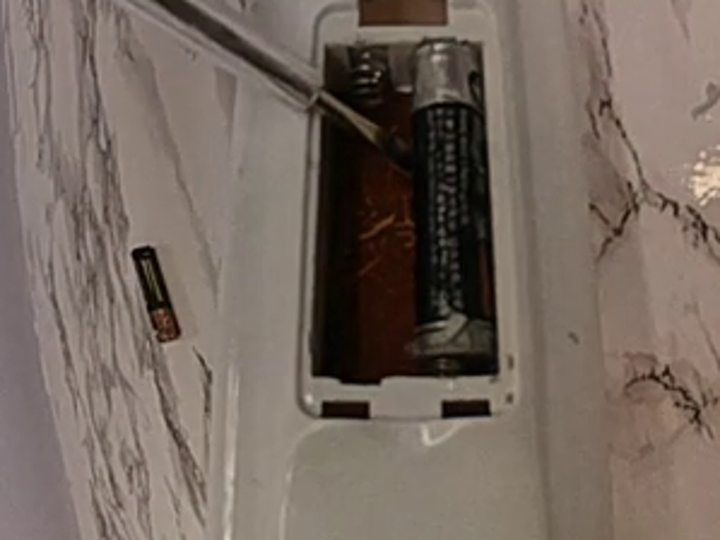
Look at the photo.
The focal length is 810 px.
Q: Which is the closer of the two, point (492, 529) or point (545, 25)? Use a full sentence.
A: Depth-wise, of point (492, 529) and point (545, 25), the nearer is point (492, 529).
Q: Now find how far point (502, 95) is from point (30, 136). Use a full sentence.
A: The distance of point (30, 136) from point (502, 95) is about 47.2 cm.
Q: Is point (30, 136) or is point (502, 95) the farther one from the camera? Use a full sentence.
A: Between point (502, 95) and point (30, 136), the one that lies farther from the camera is point (30, 136).
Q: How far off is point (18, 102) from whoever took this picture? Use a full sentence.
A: In camera coordinates, point (18, 102) has a depth of 53.0 cm.
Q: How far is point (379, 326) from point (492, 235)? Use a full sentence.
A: The 3D distance between point (379, 326) and point (492, 235) comes to 1.8 cm.
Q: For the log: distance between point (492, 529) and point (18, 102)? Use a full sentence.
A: The actual distance between point (492, 529) and point (18, 102) is close to 53.2 cm.
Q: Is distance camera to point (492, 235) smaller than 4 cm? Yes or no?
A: No.
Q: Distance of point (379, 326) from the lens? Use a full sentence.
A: From where the picture was taken, point (379, 326) is about 10.0 cm away.
